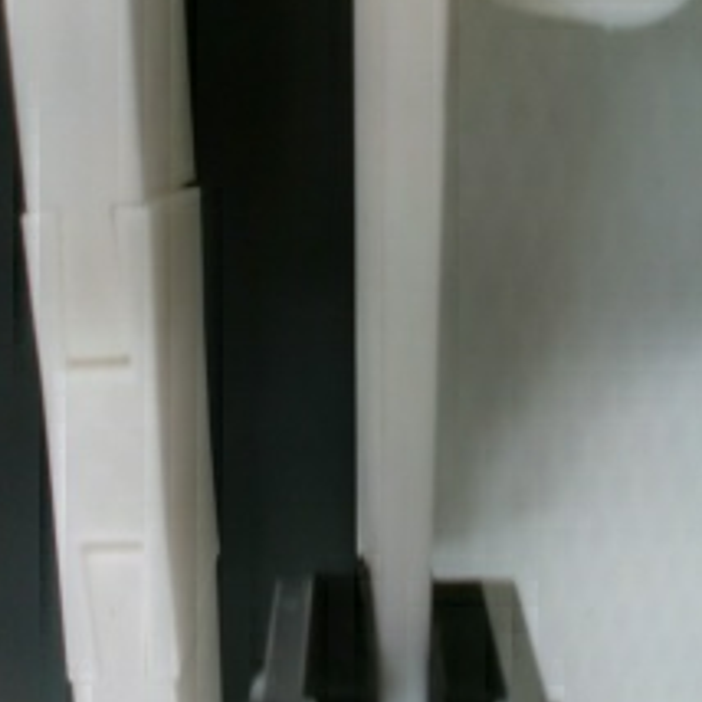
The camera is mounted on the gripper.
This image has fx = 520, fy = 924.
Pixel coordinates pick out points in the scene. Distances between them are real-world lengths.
**Q: distance between the spot at (x=152, y=519) and the spot at (x=670, y=460)? Reply in plain English.**
The spot at (x=152, y=519) and the spot at (x=670, y=460) sit about 99mm from each other.

**how far is it the spot at (x=529, y=96) to the spot at (x=73, y=359)
Reply in plain English.**
The direct distance between the spot at (x=529, y=96) and the spot at (x=73, y=359) works out to 86mm.

**How far is the spot at (x=670, y=460) from where the picture was taken? Reply in plain English.**
The camera's distance to the spot at (x=670, y=460) comes out to 97mm.

**Estimate the distance from the camera to the spot at (x=529, y=96). Reply in plain English.**
The spot at (x=529, y=96) sits 89mm from the camera.

**What is the depth value of the spot at (x=73, y=359)? Reply in plain English.**
The depth at the spot at (x=73, y=359) is 96mm.

